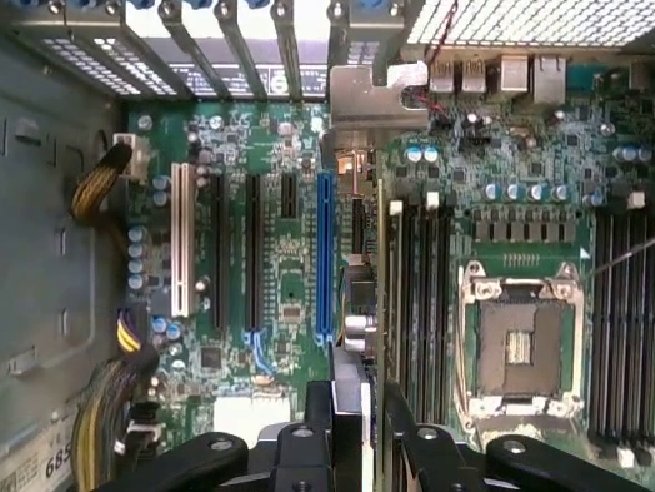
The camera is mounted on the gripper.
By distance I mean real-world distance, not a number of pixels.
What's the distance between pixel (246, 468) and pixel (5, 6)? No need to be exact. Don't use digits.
one hundred seventy-nine millimetres

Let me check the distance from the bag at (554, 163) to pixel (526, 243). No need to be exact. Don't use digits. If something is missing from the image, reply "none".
none

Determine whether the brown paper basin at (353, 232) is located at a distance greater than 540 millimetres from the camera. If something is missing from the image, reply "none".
none

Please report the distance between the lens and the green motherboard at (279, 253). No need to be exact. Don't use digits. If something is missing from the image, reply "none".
two hundred eighty-seven millimetres

